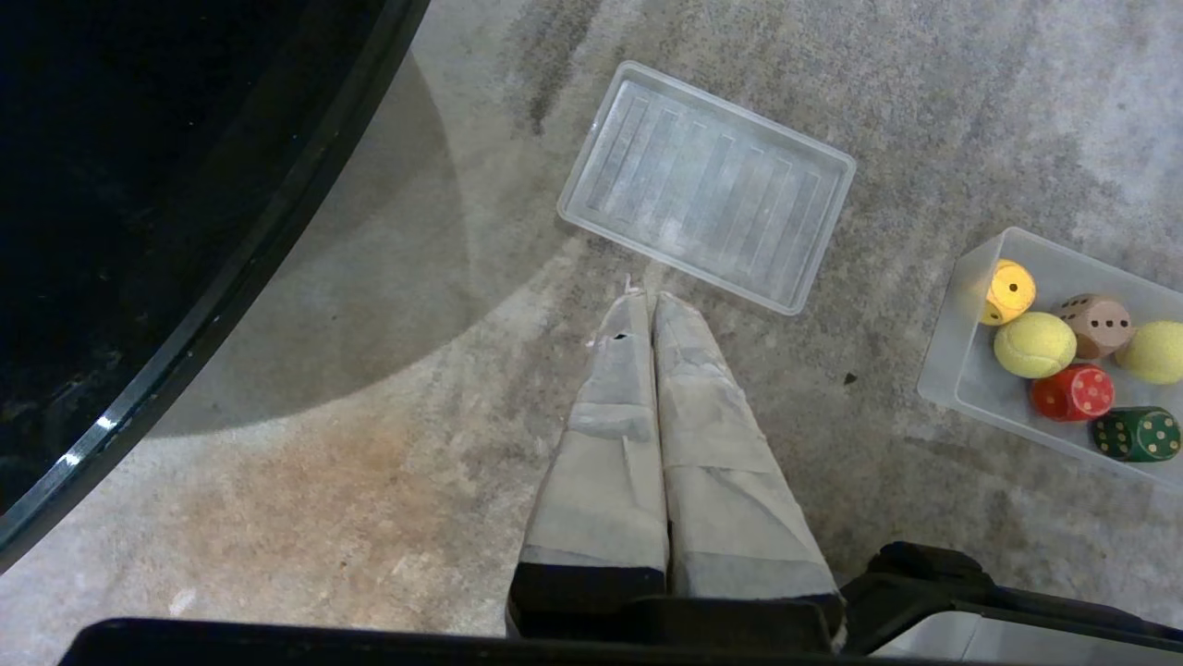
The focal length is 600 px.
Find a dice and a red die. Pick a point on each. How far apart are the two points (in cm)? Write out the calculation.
Dice: pixel (1091, 313), depth ≈ 58.9 cm
Red die: pixel (1069, 394), depth ≈ 58.0 cm
Offset across the image ≈ 8.5 cm
Depth offset = 58.9 - 58.0 = 0.9 cm
Total distance = sqrt(offset across the image^2 + depth offset^2) = sqrt(8.5^2 + 0.9^2) = 8.5 cm
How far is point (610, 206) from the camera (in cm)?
62.2
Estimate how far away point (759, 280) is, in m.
0.62
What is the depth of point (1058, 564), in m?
0.61
